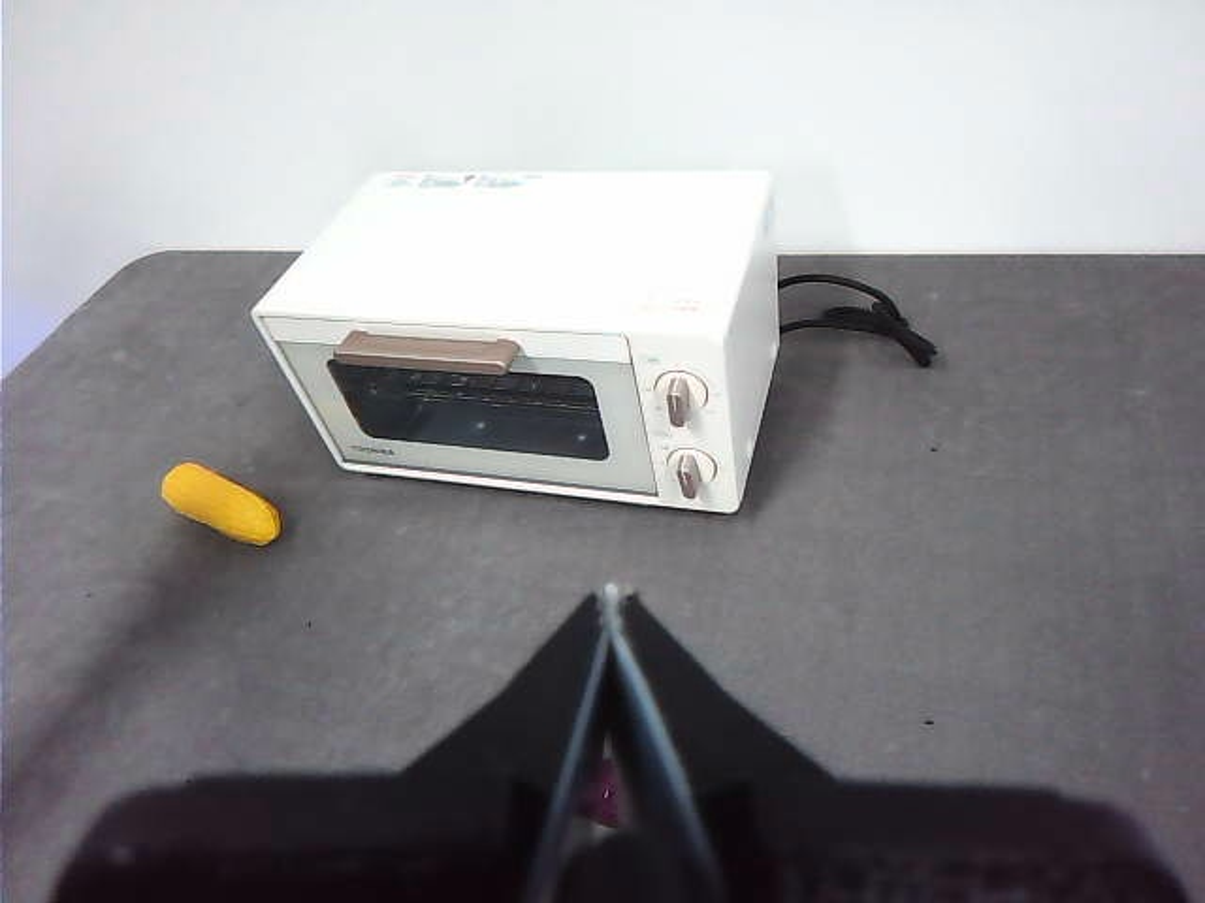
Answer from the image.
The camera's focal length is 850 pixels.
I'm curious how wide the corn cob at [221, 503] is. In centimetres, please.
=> 4.4cm
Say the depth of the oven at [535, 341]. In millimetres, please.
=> 578mm
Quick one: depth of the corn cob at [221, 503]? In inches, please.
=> 28.8in
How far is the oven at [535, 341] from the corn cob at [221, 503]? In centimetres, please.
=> 34.4cm
